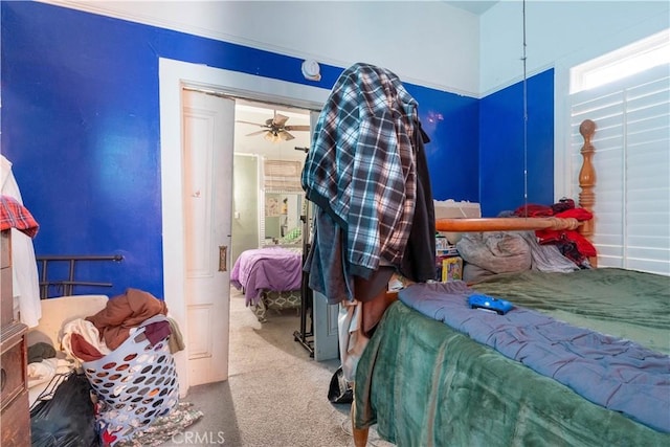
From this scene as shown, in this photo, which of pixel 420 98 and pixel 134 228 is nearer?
pixel 134 228

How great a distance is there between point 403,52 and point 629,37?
1419 mm

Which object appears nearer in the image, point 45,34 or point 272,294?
point 45,34

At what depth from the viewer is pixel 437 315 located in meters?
0.96

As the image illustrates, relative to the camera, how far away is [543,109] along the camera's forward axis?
2.29 metres

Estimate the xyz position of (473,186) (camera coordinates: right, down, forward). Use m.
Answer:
(1.31, -0.35, 2.86)

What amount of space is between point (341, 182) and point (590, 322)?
0.89 meters

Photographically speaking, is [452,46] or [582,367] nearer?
[582,367]

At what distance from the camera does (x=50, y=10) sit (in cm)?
162

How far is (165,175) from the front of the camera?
1.87 meters

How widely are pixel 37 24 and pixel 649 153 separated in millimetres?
3410

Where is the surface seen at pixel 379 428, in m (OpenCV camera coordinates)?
(0.17, 0.78, 1.15)

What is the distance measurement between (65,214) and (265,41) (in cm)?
162

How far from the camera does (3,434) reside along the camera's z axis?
2.44ft

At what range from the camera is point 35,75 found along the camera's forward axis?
1598mm

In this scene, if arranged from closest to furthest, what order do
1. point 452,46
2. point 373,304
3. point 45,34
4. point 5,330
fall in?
point 5,330
point 373,304
point 45,34
point 452,46

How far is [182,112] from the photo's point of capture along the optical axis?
195 centimetres

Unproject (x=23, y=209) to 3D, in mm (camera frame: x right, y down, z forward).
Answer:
(-896, -39, 870)

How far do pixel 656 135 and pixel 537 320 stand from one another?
63.7 inches

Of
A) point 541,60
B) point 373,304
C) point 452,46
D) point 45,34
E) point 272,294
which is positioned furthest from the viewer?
point 272,294

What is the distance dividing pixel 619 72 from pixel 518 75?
66cm

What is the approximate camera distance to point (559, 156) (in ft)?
7.13

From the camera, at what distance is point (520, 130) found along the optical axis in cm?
246
